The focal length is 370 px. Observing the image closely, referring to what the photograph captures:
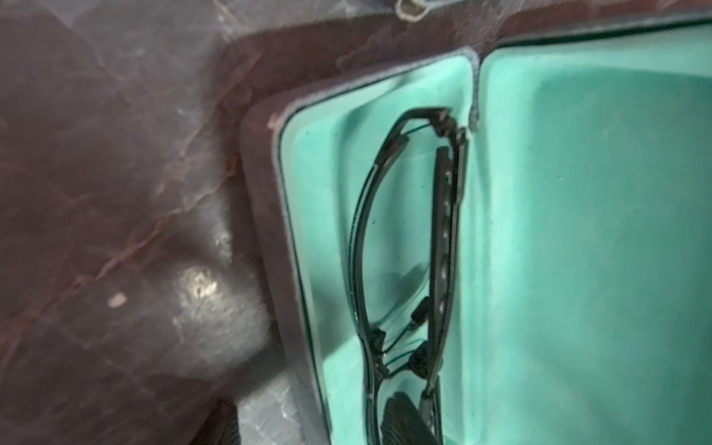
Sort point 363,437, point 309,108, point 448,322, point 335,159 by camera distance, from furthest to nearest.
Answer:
1. point 363,437
2. point 448,322
3. point 335,159
4. point 309,108

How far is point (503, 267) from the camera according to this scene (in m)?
0.122

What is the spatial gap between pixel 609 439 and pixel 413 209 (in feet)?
0.285

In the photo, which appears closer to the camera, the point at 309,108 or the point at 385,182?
the point at 309,108

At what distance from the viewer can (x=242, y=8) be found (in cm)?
7.2

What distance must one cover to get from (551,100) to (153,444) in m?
0.123

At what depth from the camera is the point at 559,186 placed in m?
0.103

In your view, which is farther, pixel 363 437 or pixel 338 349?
pixel 363 437

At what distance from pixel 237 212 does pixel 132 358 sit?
0.122 ft

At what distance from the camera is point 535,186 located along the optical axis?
0.108 metres

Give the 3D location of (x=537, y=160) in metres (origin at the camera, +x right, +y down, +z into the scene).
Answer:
(0.048, -0.016, 0.104)

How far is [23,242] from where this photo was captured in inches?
2.27

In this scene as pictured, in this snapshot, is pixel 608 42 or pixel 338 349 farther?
pixel 338 349

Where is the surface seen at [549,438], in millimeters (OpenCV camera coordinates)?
(66, 70, 140)

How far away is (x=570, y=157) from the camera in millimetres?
98

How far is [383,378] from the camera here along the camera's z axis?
0.412 ft

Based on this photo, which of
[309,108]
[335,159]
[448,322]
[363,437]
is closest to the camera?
[309,108]

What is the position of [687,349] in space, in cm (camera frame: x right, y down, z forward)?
(7.5, 2.7, 9.6)

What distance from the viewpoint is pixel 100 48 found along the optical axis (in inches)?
2.27

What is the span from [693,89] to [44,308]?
127 millimetres

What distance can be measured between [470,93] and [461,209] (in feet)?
0.096

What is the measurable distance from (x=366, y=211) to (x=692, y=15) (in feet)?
0.228

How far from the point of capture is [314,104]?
0.222ft
